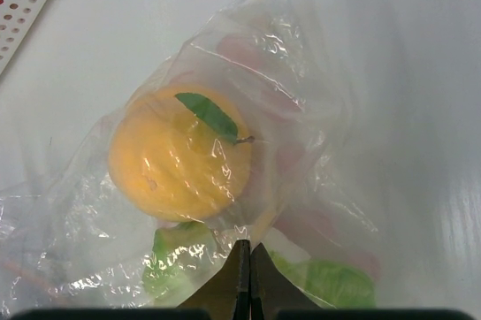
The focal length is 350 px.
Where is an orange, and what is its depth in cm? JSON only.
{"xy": [182, 156], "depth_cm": 16.1}
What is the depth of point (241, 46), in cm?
21.2
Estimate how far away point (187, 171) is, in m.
0.161
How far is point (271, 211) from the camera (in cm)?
19.9
